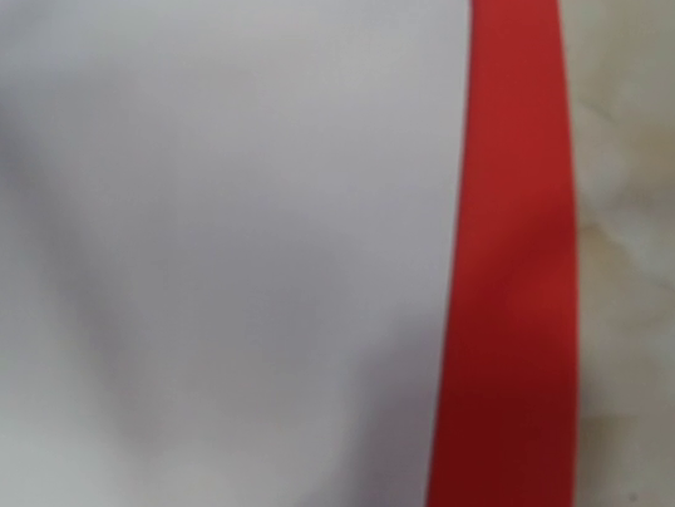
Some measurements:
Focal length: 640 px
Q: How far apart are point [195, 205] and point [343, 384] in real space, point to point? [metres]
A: 0.036 metres.
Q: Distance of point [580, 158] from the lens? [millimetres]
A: 98 millimetres.
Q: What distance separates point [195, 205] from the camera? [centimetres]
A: 9.8 centimetres.
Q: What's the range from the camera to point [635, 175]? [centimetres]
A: 9.8 centimetres.
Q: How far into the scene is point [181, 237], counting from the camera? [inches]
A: 3.9 inches.
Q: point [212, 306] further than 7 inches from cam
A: Nope.
